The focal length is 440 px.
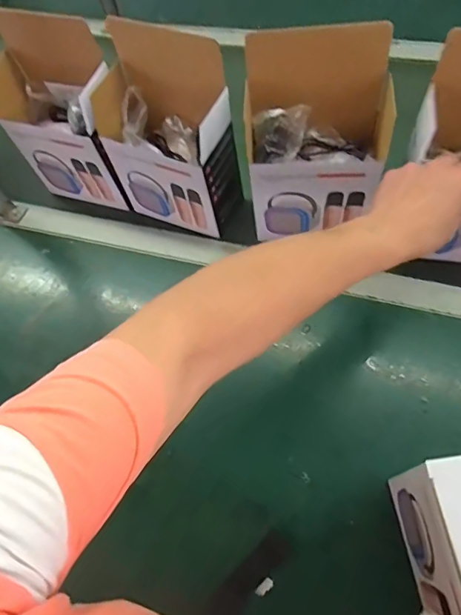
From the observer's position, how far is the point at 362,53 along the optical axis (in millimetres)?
432

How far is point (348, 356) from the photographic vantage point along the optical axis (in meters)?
0.50

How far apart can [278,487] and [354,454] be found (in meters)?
0.09

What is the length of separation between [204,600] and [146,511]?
0.307ft

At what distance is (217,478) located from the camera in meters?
0.44

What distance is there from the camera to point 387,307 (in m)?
0.52

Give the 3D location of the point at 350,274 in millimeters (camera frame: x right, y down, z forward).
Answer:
(98, -27, 355)

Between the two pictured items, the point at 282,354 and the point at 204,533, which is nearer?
the point at 204,533

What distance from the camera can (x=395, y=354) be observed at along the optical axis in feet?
1.65

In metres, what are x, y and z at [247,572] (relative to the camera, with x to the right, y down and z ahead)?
(0.016, 0.252, 0.416)

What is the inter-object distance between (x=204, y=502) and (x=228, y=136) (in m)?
0.40

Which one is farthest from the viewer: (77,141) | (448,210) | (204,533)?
(77,141)

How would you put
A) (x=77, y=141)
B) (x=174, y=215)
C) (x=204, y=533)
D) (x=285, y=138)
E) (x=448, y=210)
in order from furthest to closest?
(x=174, y=215)
(x=77, y=141)
(x=285, y=138)
(x=204, y=533)
(x=448, y=210)

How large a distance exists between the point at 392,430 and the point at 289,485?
4.94 inches

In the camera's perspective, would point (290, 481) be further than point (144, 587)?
Yes

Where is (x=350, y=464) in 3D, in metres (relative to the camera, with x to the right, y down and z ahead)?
(0.126, 0.164, 0.458)

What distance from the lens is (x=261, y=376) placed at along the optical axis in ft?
1.59

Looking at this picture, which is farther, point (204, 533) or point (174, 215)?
point (174, 215)

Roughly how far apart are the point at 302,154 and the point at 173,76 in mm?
182

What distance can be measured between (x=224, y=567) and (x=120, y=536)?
103 millimetres

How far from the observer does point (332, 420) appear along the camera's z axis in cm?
47.4

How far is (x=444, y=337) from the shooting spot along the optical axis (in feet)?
1.67

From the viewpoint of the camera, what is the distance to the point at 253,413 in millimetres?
469
